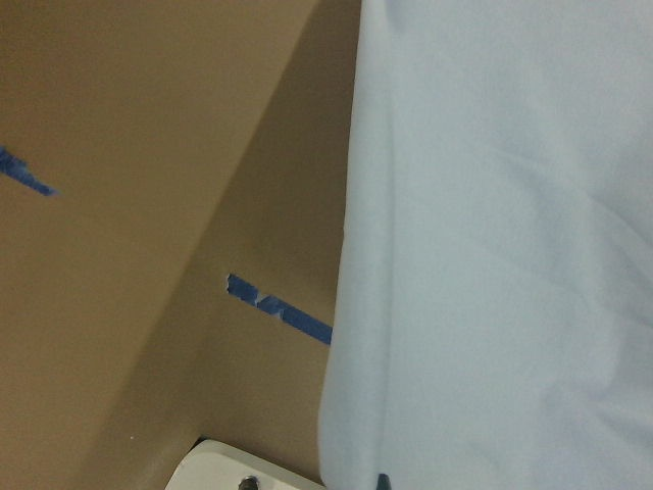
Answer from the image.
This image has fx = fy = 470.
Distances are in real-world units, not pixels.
### Distance, the point at (221, 133) to the point at (443, 60)? Tell me briefly.
About 0.128 metres, straight-line.

### Distance, the point at (158, 78) to the point at (621, 363)? Tell me briefly.
About 0.318 metres, straight-line.

### Distance, the point at (635, 332) to the point at (145, 271)? Tell me briefly.
About 0.294 metres, straight-line.

### Report the depth value at the point at (221, 133). Tell me briefly.
I'd estimate 0.253 metres.

### distance from camera to the point at (259, 388)? Tell me briefly.
Approximately 0.270 metres.

### Camera-to-point at (158, 78) range? Tell me briefly.
Close to 0.246 metres.

### Has the point at (635, 332) got more than 0.5 metres of space between it and the camera?
No.

